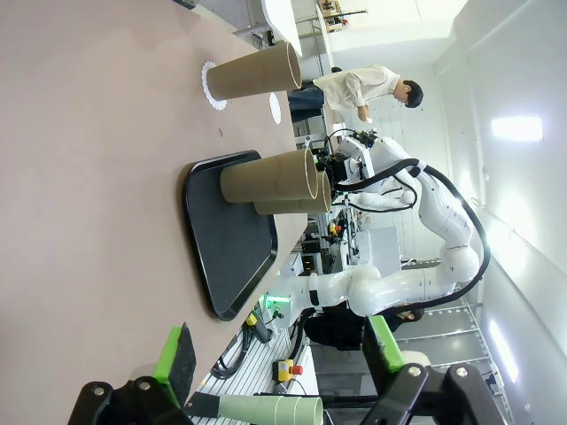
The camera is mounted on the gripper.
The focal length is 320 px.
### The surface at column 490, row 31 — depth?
2.67 m

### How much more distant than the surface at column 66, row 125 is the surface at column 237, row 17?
2.70 m

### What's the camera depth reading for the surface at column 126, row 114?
0.34 m

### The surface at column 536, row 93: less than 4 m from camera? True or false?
True

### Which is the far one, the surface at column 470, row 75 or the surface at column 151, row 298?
The surface at column 470, row 75

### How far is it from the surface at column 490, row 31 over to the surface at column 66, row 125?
4.09 m

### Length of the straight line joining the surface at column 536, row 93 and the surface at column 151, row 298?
3.37 m

